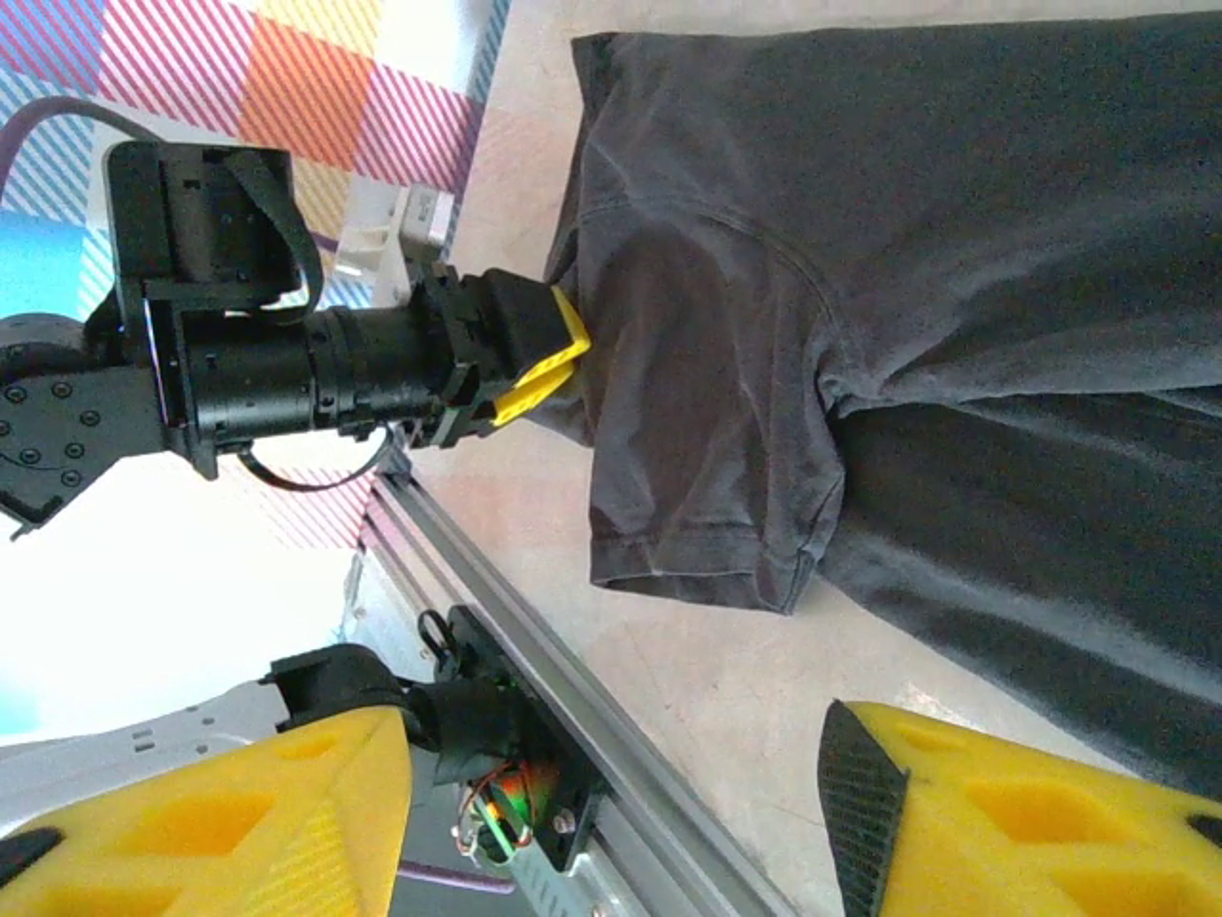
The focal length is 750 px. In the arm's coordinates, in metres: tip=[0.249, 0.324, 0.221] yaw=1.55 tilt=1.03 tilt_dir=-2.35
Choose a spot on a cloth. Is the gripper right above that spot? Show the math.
Cloth: at (825, 230)
Spot straight below the gripper: (1139, 650)
Gap right in the picture ~ -0.085 m
Gap up in the picture ~ 0.159 m
Picture right, in the arm's axes = (cos(yaw), sin(yaw)) = (cos(1.55), sin(1.55)) = (0.021, 1.000)
Picture up, in the arm's axes = (-sin(yaw), cos(yaw)) = (-1.000, 0.021)
Move = gap right * picture right + gap up * picture up = -0.085 * (0.021, 1.000) + 0.159 * (-1.000, 0.021) = (-0.161, -0.082) m
Target = tip + move = (0.249, 0.324) + (-0.161, -0.082) = (0.088, 0.242) m
Distance to move = sqrt((-0.161)**2 + (-0.082)**2) = 0.181 m
Lined up (within 0.02 m)? 0.181 >= 0.02, so no
